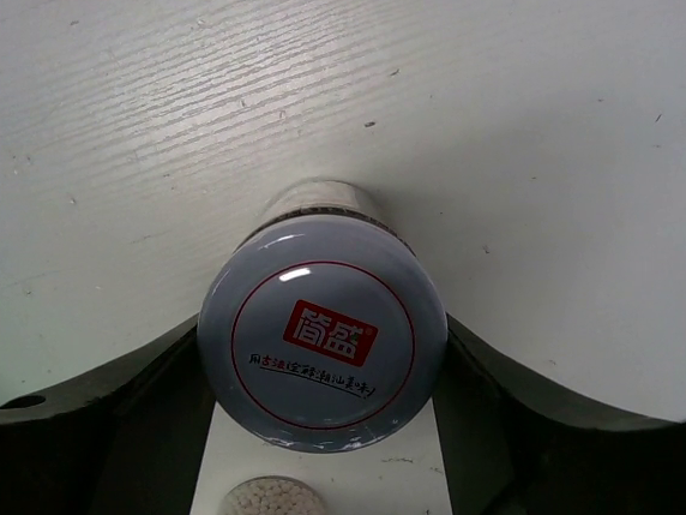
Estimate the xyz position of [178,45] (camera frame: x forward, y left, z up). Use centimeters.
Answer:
(18.3, 6.4, 8.2)

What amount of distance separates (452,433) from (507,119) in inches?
5.31

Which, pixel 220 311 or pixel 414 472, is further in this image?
pixel 414 472

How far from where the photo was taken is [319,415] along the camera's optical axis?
4.51 inches

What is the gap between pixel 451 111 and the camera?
192mm

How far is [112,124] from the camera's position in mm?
190

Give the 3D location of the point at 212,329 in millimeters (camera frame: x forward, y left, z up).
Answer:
(111, 31, -17)

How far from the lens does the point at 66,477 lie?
6.3 centimetres

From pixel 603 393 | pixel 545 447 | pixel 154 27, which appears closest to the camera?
pixel 545 447

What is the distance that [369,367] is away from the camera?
0.366 ft

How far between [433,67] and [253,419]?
5.83 inches

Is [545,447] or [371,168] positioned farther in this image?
[371,168]

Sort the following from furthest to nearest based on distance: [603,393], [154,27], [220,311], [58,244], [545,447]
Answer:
[603,393] → [58,244] → [154,27] → [220,311] → [545,447]

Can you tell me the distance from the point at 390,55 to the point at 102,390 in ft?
0.522

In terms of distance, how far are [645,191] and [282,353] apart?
0.591ft

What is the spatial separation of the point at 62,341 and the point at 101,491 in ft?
0.550

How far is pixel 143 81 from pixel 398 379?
0.505 feet

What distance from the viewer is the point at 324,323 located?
0.109 metres

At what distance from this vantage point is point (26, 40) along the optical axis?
18.1cm

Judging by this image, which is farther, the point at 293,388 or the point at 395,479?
the point at 395,479

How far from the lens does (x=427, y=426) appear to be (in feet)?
0.750

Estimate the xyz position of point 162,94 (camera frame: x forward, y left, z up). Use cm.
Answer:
(18.8, 7.2, 6.5)

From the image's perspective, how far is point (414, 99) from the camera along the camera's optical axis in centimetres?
19.1
